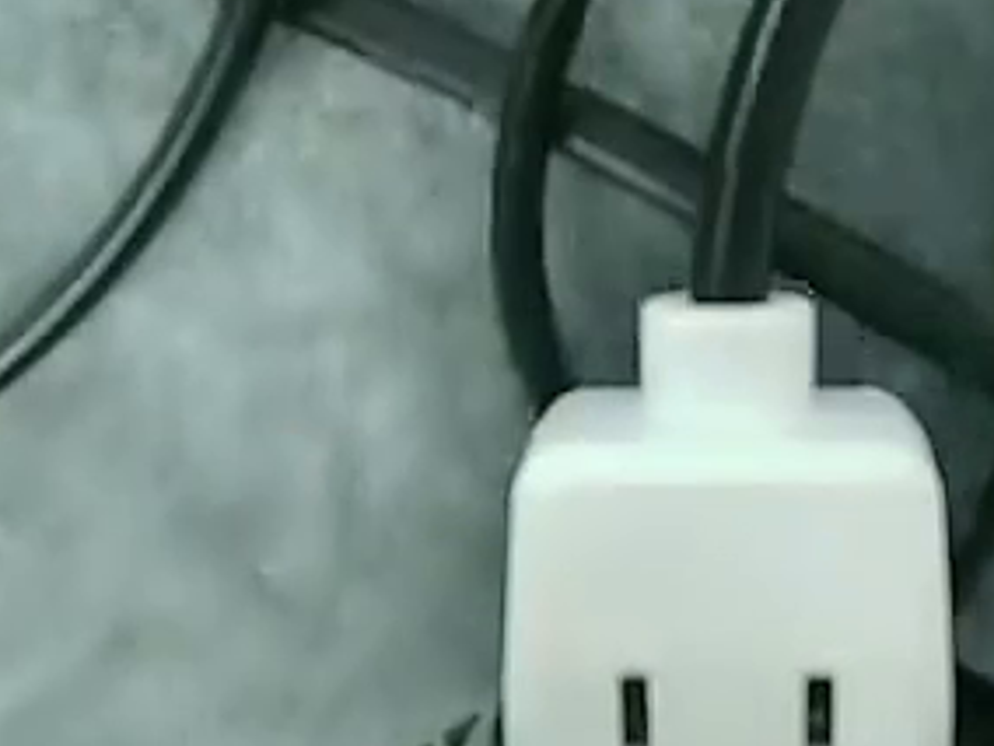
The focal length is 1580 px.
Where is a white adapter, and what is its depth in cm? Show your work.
Pixel: (726, 586)
Endpoints: (505, 705), (950, 705)
Apparent span = 950 - 505 = 445 px
Real span ≈ 2.9 cm
Distance = focal length · real span / apparent span = 1580 · 2.9 / 445 = 10.3 cm
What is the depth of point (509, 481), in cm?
12.9
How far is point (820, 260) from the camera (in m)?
0.115
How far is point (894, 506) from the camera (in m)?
0.100
